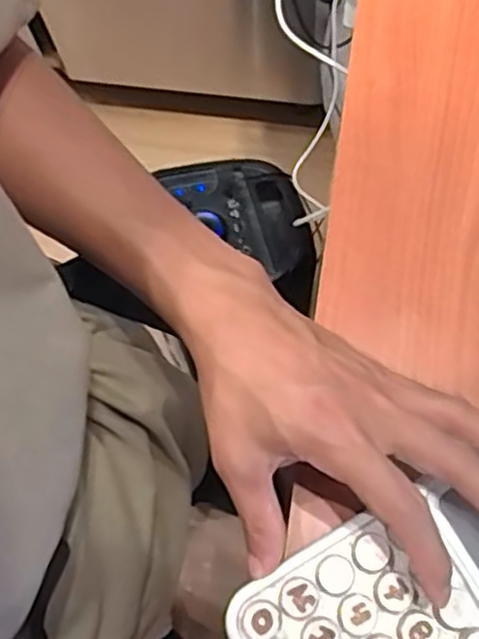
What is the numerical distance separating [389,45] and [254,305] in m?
0.225

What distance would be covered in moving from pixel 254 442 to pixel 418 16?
1.012 ft

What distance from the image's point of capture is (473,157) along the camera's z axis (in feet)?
1.357

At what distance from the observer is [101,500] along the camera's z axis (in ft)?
1.229

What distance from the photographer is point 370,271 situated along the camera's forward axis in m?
0.401

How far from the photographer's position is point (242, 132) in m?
1.471

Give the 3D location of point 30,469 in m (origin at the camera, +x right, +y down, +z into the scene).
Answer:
(-0.078, 0.056, 0.272)

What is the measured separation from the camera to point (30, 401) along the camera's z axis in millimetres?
271

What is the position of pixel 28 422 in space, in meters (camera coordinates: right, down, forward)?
(-0.078, 0.039, 0.271)

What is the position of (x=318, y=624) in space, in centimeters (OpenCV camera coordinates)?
(3.6, 13.4, 30.8)

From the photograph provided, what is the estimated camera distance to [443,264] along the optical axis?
1.289ft

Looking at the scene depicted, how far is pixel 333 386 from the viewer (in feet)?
0.993

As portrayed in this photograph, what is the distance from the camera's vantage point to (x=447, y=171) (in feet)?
1.352

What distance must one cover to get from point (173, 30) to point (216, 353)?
3.585 ft

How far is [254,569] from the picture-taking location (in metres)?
0.323

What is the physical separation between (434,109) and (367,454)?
245mm

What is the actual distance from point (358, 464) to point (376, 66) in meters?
0.273
